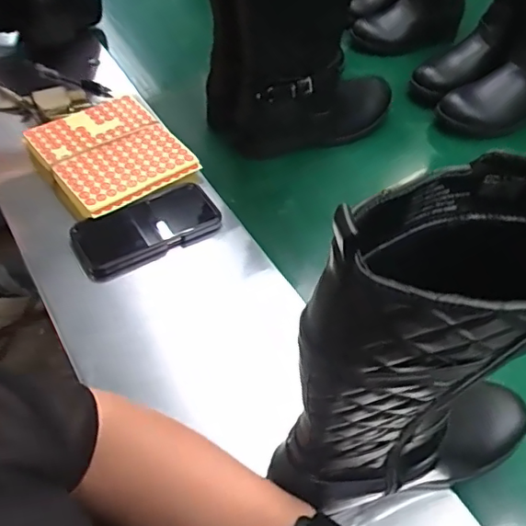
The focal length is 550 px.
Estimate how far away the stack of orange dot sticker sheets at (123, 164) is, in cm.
70.8
